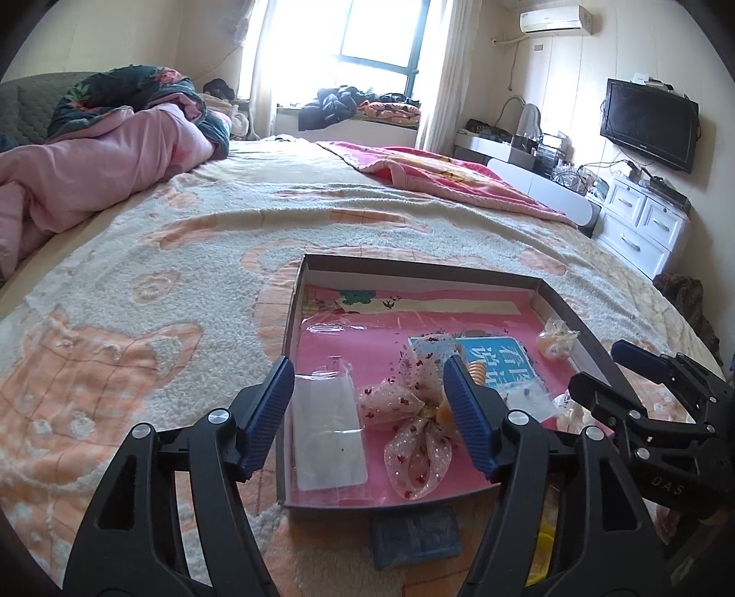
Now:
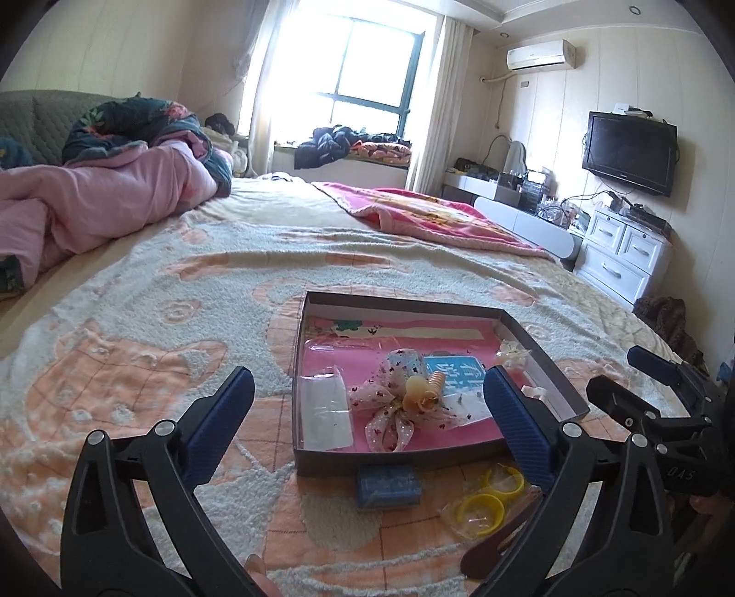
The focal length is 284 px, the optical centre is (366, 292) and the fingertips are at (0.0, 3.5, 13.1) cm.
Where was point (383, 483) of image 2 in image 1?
[411, 538]
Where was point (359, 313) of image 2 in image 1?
[372, 281]
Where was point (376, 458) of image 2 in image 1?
[399, 508]
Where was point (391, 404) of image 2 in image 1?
[419, 415]
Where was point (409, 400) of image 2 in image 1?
[445, 411]
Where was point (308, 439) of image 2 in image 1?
[304, 471]
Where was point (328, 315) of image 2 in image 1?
[332, 284]
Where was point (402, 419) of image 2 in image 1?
[435, 437]
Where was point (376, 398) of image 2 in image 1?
[399, 407]
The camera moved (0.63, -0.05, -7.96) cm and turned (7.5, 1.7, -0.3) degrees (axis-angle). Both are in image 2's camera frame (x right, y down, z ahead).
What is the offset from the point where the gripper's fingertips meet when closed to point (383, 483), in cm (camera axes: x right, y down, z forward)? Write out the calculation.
In image 1: (411, 538)
Lens distortion: too large to triangulate
Estimated depth ≈ 15.8 cm
Right of the camera ≈ 1.2 cm
Down from the camera ≈ 12.7 cm
Offset = (right, down, depth) − fingertips = (1.2, 12.7, 15.8) − (0.0, 3.5, 13.1) = (1.2, 9.2, 2.7) cm
Would the fingertips close on that exact spot? no
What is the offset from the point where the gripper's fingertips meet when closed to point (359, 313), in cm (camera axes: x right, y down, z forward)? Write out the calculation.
In image 1: (372, 281)
Lens distortion: small
Without the rotation = (372, 281) rotated by (-7.5, -1.7, 0.3) degrees = (364, 318)
Shift in x = 364 − 359 = 5 px, too small to triangulate
Estimated depth ≈ 37.6 cm
Right of the camera = (x − centre x) × depth ÷ focal length = (359 − 366) × 37.6 ÷ 284 = -0.9 cm
Down from the camera = (y − centre y) × depth ÷ focal length = (313 − 292) × 37.6 ÷ 284 = 2.8 cm
Offset = (right, down, depth) − fingertips = (-0.9, 2.8, 37.6) − (0.0, 3.5, 13.1) = (-0.9, -0.7, 24.5) cm
Would the fingertips close on that exact spot? no
